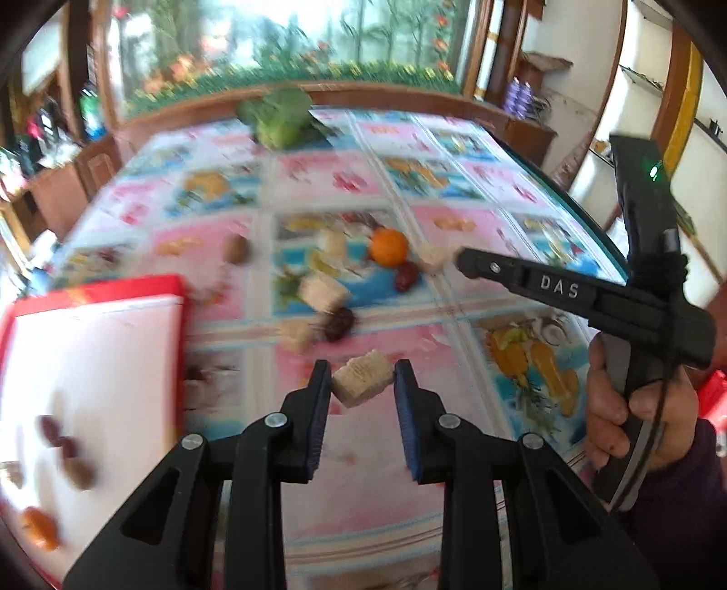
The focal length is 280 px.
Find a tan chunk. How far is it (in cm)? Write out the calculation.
Position in the image: (364, 376)
Endpoints: (338, 399), (386, 358)
Apparent span = sqrt((386 - 338)**2 + (399 - 358)**2) = 63 px
Physical span ~ 2.6 cm
Distance from the camera = focal length * physical span / apparent span = 280 * 2.6 / 63 = 11.6 cm
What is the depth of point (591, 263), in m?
0.283
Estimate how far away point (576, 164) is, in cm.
95.9
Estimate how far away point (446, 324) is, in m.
0.203
